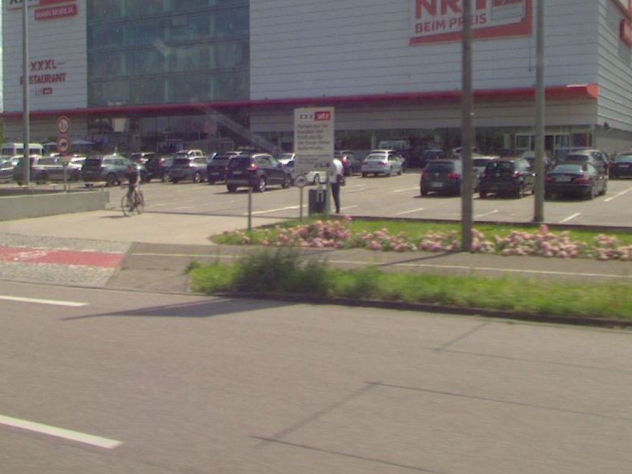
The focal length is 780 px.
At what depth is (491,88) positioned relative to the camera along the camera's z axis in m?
73.3

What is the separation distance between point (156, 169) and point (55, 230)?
26.5 meters

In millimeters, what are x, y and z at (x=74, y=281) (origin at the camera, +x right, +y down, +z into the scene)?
(-3951, 706, 12600)

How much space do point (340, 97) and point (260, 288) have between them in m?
64.9

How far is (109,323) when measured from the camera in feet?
28.6

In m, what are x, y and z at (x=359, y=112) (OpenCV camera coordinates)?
(4.37, -12.17, 79.32)

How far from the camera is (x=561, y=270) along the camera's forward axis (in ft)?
41.1

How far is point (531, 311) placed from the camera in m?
9.05

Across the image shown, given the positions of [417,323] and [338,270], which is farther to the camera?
[338,270]

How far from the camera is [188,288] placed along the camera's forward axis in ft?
38.1

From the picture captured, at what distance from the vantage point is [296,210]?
1053 inches

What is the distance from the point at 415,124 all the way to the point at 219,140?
1928 centimetres

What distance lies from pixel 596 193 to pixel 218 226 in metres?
16.3

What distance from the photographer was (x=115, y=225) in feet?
72.1

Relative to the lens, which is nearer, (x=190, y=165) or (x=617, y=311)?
(x=617, y=311)

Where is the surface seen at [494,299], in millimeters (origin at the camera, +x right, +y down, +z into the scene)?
(2064, 691, 9483)

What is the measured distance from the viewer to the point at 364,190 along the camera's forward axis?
37621mm

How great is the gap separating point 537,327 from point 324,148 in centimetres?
1357

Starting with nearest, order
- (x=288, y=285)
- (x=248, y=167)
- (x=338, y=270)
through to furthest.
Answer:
(x=288, y=285), (x=338, y=270), (x=248, y=167)

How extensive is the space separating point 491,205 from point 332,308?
66.0 ft

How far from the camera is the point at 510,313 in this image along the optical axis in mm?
9174

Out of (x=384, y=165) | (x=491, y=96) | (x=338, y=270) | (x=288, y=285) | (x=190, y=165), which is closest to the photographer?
(x=288, y=285)
